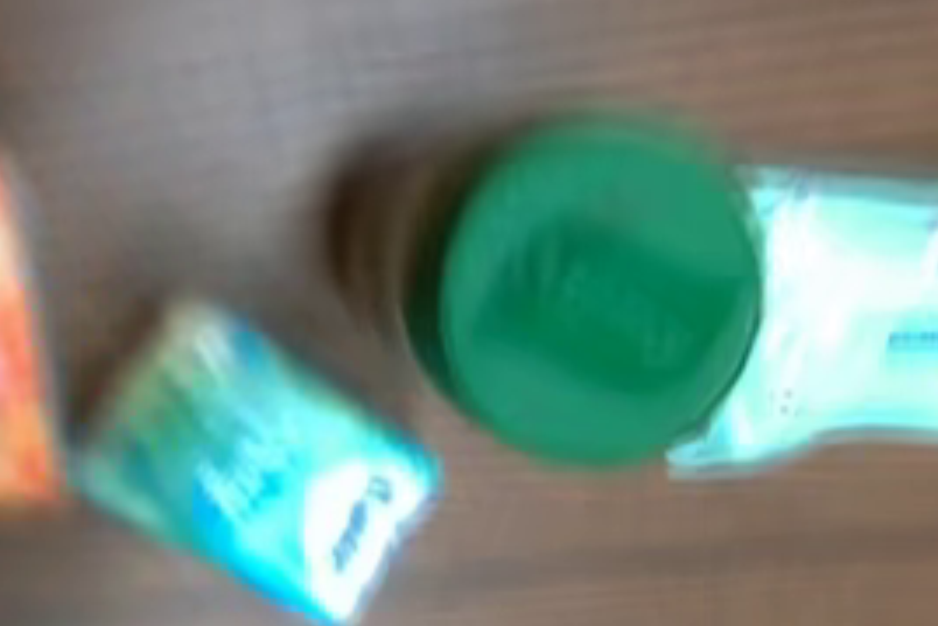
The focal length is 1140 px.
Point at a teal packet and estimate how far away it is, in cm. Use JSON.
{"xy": [260, 459], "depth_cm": 25.6}
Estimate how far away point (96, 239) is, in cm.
26.2
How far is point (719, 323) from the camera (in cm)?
21.5
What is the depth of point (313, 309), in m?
0.280
